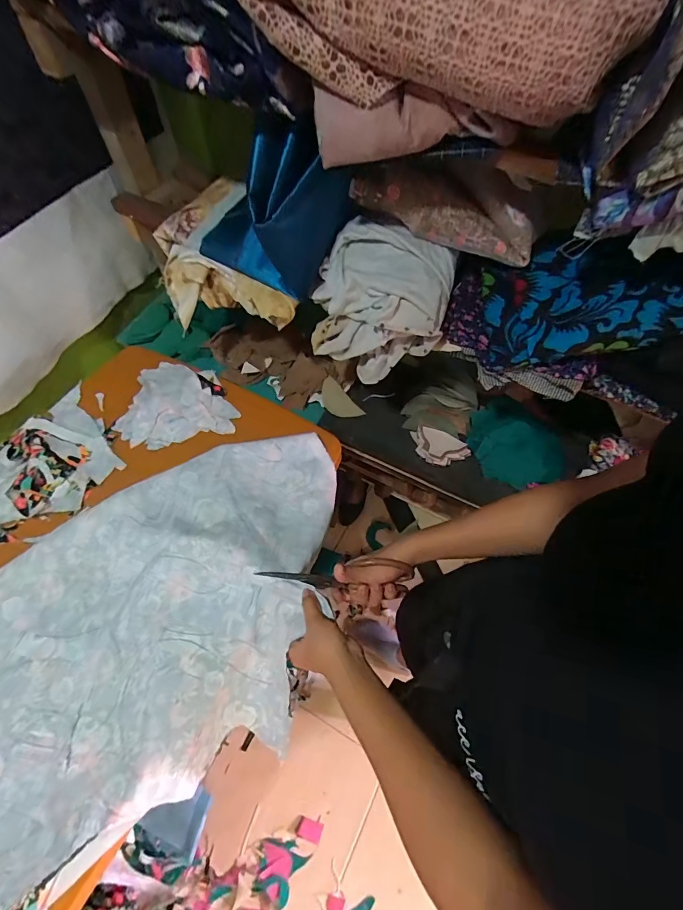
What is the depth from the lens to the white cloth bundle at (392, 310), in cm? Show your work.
Edge pixels: (431, 243), (362, 383)
Actual span parallel to the image plane ≈ 23.0 cm
Apparent span = √((431 − 362)² + (383 − 243)²) = 156 px
Focal length ≈ 390 px
Distance = focal length × actual span / apparent span = 390 × 23.0 / 156 = 57.5 cm
